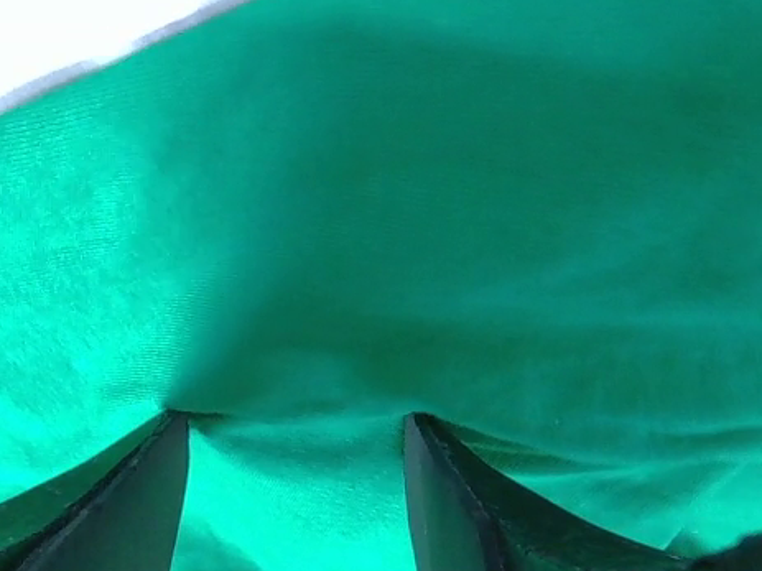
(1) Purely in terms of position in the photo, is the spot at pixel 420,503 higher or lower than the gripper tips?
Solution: lower
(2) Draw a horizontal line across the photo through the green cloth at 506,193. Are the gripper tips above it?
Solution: no
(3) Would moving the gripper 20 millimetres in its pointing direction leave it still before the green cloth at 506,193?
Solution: no
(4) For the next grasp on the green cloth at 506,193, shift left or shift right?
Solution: right
